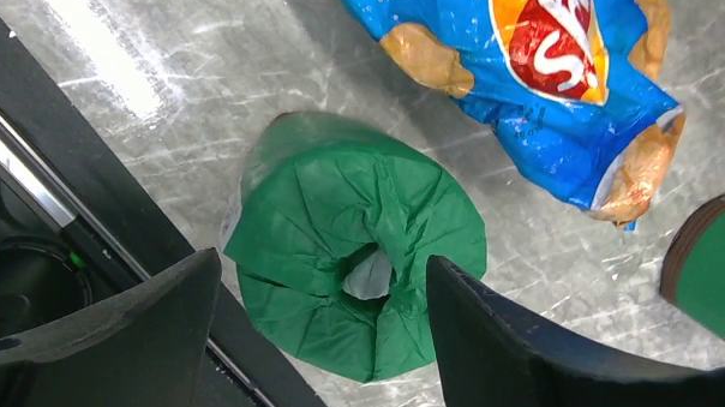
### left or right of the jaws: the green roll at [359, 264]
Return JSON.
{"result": "right"}

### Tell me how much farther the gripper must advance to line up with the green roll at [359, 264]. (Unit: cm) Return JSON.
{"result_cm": 2.6}

